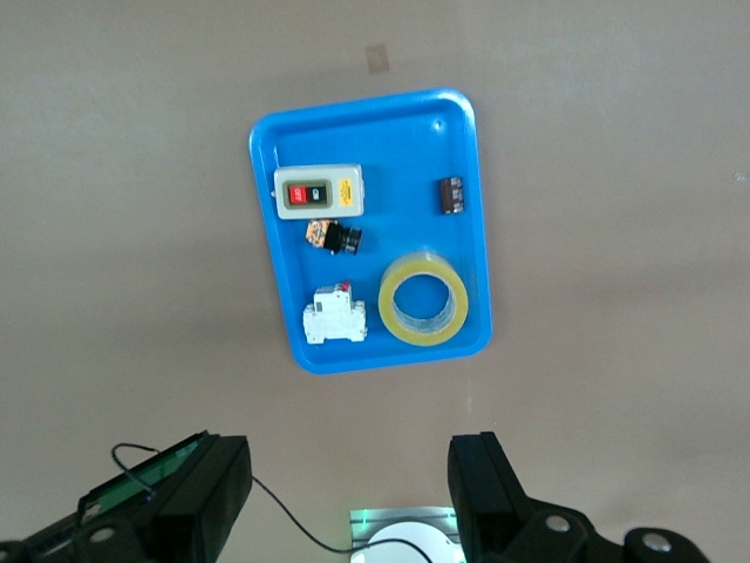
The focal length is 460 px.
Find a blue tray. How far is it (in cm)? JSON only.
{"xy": [399, 142], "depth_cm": 55.3}
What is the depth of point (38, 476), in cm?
69.7
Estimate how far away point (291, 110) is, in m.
0.535
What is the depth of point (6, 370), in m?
0.645
